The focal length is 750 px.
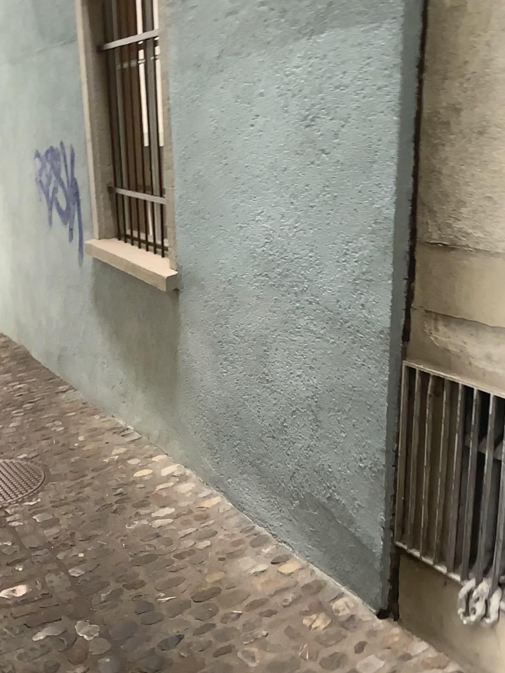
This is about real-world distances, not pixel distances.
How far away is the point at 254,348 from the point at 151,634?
1.15 m

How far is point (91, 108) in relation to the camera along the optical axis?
14.8 feet

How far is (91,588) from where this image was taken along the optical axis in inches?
112

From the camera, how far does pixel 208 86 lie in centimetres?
311

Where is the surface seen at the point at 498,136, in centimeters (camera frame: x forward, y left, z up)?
(190, -62, 50)

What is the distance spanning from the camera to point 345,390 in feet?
8.34

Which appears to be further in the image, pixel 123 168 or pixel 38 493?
pixel 123 168

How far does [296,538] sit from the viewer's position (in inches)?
118

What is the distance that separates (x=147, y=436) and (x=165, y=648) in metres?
1.96

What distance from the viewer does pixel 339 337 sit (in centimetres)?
253

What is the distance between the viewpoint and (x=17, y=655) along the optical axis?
2459mm

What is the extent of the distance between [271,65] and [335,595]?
1.89 meters

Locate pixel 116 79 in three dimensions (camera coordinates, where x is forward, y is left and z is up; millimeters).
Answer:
(4265, 783, 1477)

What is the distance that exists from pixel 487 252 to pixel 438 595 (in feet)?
3.53

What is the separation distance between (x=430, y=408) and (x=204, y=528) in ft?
4.54

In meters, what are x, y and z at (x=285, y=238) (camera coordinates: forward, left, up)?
(2.74, -0.12, 0.36)

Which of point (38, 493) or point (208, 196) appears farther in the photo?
point (38, 493)

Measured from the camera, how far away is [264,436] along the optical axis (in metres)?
3.11

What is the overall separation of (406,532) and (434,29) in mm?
1505

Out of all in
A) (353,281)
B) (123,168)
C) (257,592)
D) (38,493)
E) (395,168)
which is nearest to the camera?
(395,168)

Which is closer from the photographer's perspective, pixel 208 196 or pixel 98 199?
pixel 208 196

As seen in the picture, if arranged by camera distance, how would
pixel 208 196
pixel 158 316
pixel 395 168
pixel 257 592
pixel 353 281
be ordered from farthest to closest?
1. pixel 158 316
2. pixel 208 196
3. pixel 257 592
4. pixel 353 281
5. pixel 395 168

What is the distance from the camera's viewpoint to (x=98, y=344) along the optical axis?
4870mm
